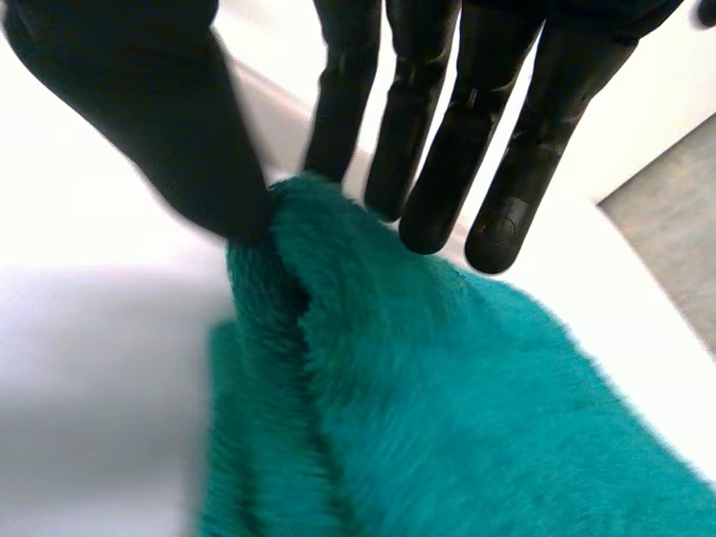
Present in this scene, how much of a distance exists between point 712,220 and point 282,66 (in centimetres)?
67.7

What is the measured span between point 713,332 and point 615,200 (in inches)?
11.41

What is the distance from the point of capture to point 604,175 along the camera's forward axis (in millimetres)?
773

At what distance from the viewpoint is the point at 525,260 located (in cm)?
53.6

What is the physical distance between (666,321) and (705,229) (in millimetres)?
191

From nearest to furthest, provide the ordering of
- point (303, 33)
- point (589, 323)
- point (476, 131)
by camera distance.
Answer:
point (476, 131)
point (589, 323)
point (303, 33)

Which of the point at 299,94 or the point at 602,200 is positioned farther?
the point at 602,200

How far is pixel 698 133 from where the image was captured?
727 millimetres

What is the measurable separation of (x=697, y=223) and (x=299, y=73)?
0.646m

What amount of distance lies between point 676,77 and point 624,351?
446 millimetres

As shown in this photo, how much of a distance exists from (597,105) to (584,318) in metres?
0.365

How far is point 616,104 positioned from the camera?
26.57 inches

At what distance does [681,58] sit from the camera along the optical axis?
635mm

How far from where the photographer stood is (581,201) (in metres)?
0.755

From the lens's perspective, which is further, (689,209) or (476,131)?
(689,209)

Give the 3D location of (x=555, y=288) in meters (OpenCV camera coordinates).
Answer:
(0.239, 0.028, 0.523)

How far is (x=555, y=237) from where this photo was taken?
23.44 inches

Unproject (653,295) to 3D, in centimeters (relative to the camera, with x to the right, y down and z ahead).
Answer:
(43.4, 4.5, 63.2)

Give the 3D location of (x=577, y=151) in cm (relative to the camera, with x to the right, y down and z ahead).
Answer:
(37.3, -18.9, 73.1)

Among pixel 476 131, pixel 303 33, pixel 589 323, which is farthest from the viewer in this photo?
pixel 303 33

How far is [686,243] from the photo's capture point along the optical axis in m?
0.684

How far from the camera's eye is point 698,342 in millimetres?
598

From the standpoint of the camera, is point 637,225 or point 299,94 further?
point 637,225
